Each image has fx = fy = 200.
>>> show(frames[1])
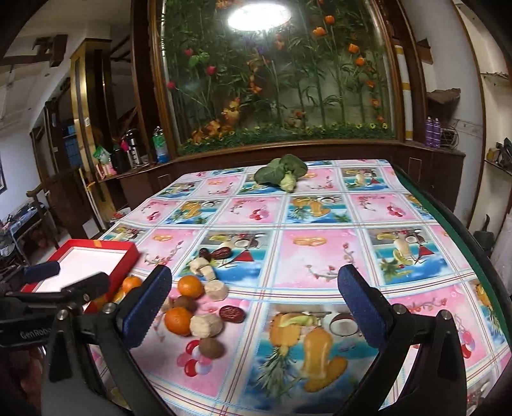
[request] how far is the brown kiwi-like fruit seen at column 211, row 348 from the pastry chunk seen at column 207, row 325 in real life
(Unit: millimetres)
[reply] 24
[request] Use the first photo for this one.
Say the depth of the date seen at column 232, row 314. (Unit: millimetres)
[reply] 187
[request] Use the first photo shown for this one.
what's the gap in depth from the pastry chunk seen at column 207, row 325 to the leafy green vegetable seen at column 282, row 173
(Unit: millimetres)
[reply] 313
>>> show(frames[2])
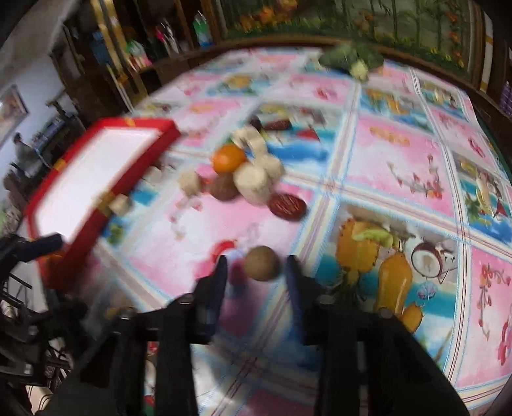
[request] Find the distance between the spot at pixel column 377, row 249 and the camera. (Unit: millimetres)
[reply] 124
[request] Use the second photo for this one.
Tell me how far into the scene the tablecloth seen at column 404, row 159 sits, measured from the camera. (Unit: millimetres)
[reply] 170
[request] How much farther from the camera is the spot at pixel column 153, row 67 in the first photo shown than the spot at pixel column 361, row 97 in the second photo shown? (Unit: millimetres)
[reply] 884
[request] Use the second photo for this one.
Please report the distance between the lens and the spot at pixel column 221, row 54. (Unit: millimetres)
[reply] 1137
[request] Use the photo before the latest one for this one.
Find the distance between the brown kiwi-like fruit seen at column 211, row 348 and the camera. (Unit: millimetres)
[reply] 150
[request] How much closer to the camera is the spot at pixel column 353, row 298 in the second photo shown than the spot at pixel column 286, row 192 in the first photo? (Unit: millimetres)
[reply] 382
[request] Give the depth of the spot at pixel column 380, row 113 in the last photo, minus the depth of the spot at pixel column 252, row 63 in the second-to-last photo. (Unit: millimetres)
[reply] -868
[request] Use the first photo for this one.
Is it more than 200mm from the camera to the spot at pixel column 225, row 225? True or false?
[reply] true
